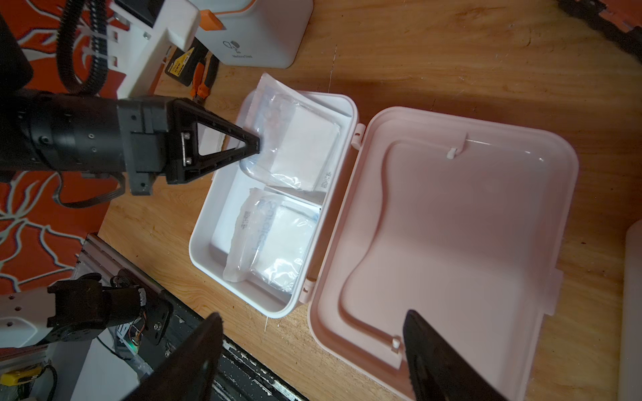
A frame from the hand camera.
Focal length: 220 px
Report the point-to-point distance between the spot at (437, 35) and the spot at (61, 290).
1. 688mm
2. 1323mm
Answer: 1
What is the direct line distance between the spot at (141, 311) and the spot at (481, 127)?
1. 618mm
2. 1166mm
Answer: 1
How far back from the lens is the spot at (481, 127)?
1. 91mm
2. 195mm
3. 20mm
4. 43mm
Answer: 2
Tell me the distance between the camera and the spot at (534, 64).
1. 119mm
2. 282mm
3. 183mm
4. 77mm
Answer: 2
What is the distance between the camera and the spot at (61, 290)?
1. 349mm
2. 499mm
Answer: 1
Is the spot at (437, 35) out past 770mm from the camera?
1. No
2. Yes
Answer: 1
